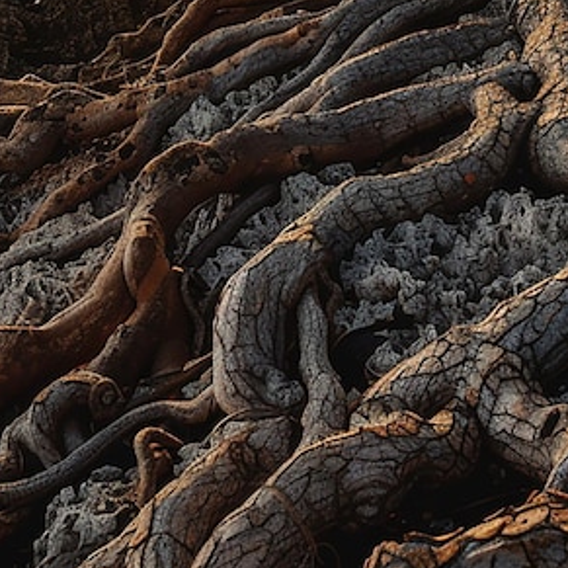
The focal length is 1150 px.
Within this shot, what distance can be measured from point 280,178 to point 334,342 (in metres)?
1.56

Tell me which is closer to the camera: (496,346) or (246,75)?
(496,346)

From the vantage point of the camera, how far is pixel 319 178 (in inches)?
261

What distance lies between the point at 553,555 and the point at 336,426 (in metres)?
1.38

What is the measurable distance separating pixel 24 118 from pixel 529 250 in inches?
165

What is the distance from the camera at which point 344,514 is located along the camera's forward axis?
13.2ft

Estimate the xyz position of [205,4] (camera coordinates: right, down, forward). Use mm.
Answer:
(-662, -2363, 9622)

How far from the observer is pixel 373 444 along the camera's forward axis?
4109 mm

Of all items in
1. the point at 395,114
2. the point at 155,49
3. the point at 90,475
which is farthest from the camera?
the point at 155,49

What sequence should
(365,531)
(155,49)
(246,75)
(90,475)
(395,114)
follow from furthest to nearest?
(155,49) > (246,75) > (395,114) > (90,475) > (365,531)

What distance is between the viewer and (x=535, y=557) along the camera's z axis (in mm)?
3446

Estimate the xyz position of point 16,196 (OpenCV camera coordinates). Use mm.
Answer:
(-1934, -637, 8311)

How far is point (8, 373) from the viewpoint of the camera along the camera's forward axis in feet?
20.2

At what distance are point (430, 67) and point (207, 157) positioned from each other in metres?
1.74

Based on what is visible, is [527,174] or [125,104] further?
[125,104]

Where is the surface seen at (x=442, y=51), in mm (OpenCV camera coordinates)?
(1018, -1496, 7344)

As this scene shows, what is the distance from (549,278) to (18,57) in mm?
8809

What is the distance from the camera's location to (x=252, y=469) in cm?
470

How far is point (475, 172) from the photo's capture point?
5.98 metres

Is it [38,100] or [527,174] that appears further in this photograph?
[38,100]

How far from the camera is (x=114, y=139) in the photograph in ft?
27.3

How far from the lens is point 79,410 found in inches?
229

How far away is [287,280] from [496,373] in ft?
4.16
